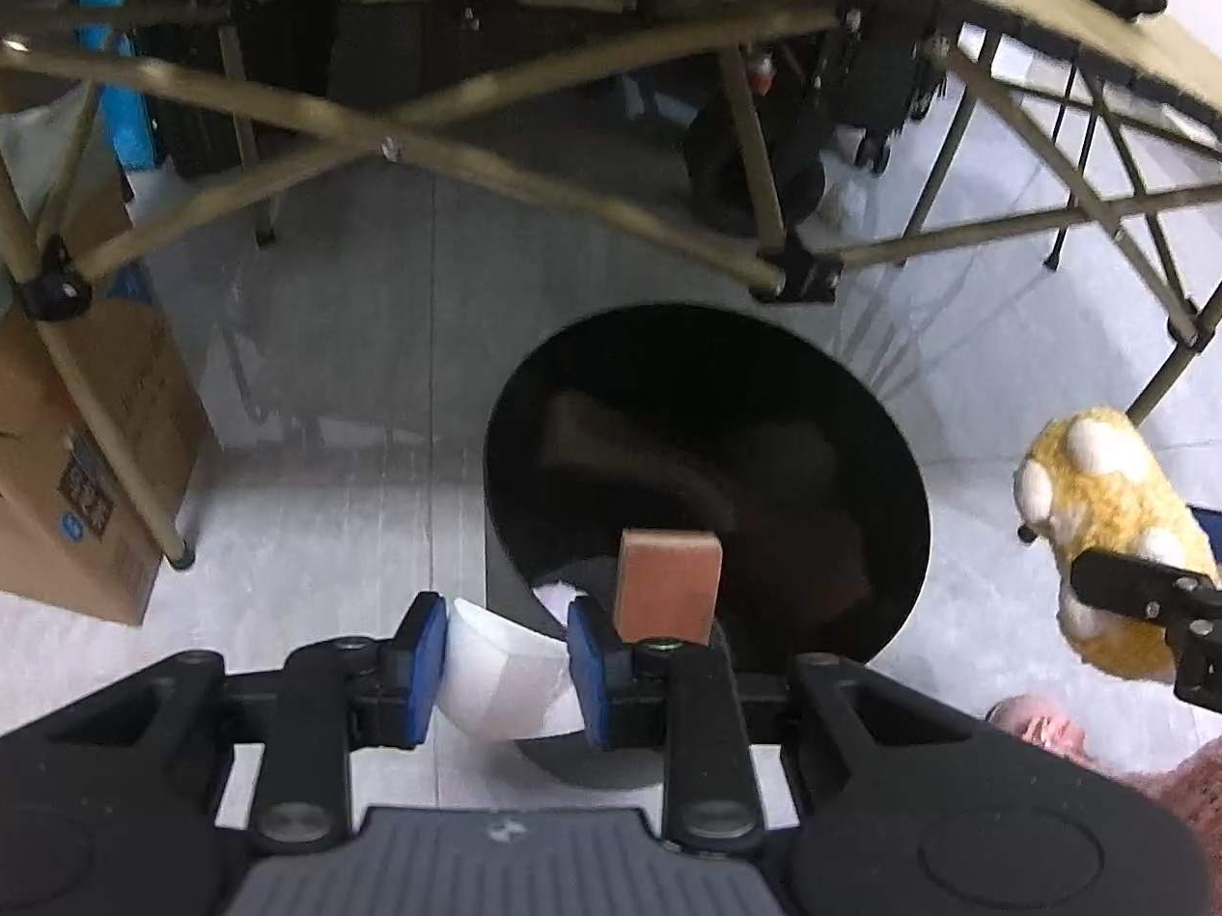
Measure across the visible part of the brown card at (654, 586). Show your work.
Physical span ~ 7.3 cm
Edges: (616, 586), (718, 588)
Span in the image = sqrt((718 - 616)**2 + (588 - 586)**2) = 102 px
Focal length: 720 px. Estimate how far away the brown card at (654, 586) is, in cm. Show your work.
Depth = focal length * physical span / span in the image = 720 * 7.3 / 102 = 51.5 cm
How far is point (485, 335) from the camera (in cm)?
73.7
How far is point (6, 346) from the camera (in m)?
0.327
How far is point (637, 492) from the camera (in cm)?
49.0
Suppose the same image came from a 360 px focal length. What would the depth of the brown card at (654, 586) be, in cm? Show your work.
Depth = focal length * physical span / span in the image = 360 * 7.3 / 102 = 25.8 cm
